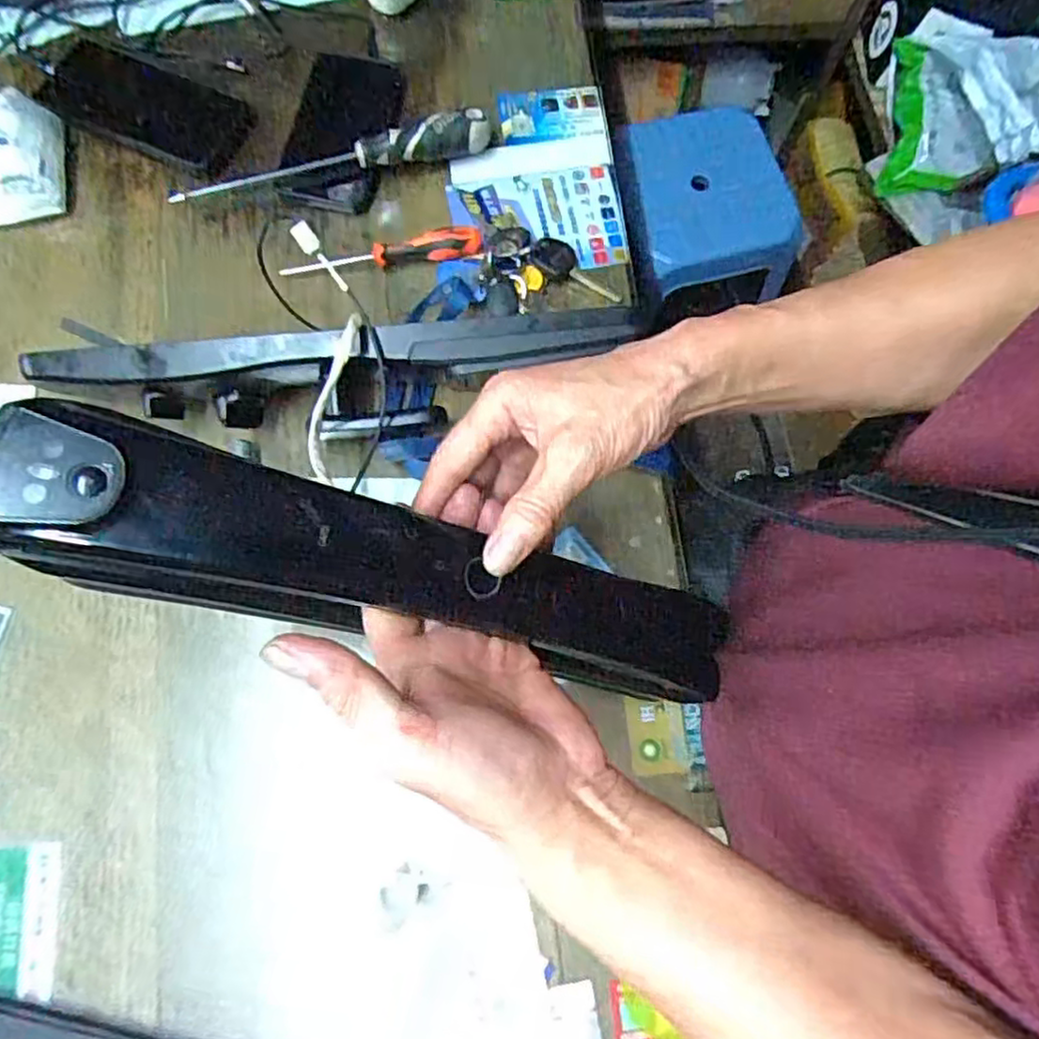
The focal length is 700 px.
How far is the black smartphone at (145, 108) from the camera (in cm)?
59.0
